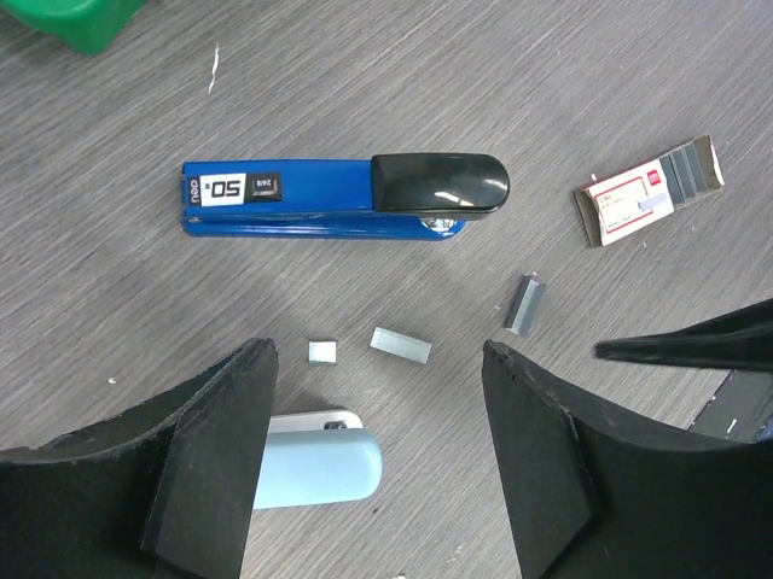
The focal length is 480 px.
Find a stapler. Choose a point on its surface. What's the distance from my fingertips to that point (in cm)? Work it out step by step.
Where the fingertips would meet: pixel (376, 350), depth ≈ 14.9 cm
Stapler: pixel (406, 196), depth ≈ 20.5 cm
Ahead = object depth − fingertip depth = 20.5 − 14.9 = 5.6 cm
Right of the fingertips ≈ 1.1 cm
Down from the fingertips ≈ -6.0 cm
Total distance = √(ahead² + right² + down²) = √(5.6² + 1.1² + (-6.0)²) = 8.3 cm
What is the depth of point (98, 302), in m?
0.217
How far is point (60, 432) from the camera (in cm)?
21.1
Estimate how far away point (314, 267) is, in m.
0.251
